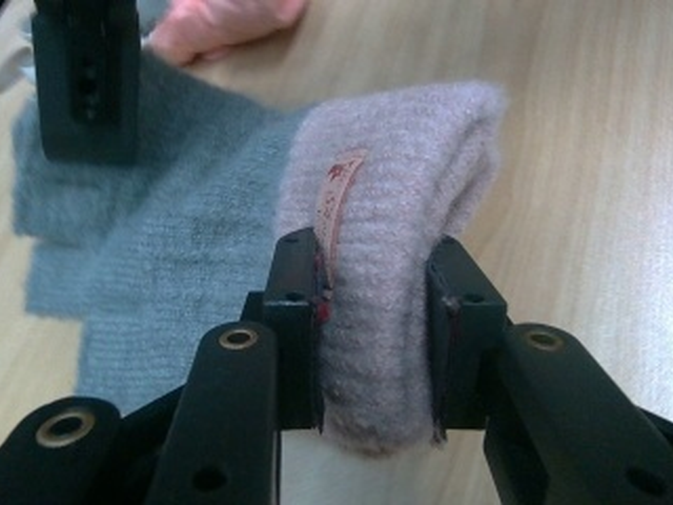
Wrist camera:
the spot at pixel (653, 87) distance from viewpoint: 15.6 centimetres.
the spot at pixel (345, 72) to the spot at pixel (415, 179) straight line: 13.9 centimetres.
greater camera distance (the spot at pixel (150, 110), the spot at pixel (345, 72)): The spot at pixel (345, 72).
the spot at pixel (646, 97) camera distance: 15.5 centimetres.
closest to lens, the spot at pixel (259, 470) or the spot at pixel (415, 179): The spot at pixel (259, 470).
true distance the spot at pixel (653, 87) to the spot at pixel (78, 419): 18.7 centimetres.
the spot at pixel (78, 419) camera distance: 5.5 centimetres.
